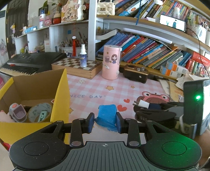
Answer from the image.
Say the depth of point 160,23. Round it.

The camera is 41 centimeters from point 160,23.

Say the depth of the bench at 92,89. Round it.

The camera is 41 centimeters from the bench at 92,89.

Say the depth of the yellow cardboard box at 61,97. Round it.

The camera is 22 centimeters from the yellow cardboard box at 61,97.

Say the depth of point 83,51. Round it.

The camera is 45 centimeters from point 83,51.

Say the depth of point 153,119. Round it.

The camera is 14 centimeters from point 153,119.

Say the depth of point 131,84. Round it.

The camera is 46 centimeters from point 131,84.

